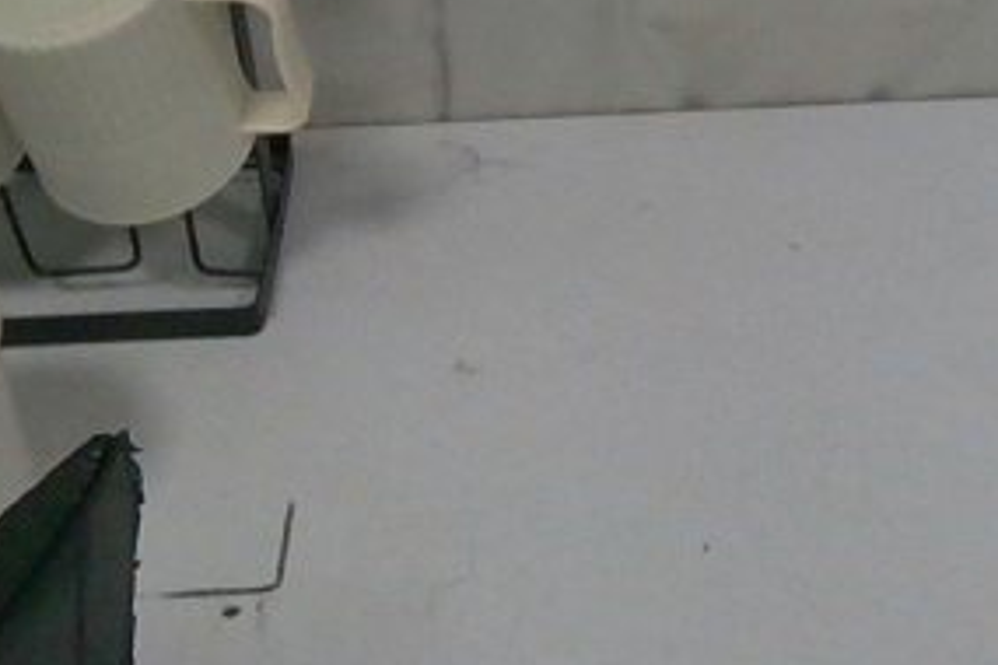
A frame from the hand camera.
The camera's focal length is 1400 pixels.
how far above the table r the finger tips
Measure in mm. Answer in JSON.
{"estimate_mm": 264}
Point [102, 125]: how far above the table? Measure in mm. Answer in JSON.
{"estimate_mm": 109}
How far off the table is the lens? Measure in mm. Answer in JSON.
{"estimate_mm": 335}
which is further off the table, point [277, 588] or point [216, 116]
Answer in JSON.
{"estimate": "point [216, 116]"}
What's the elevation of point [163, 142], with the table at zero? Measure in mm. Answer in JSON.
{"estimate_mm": 96}
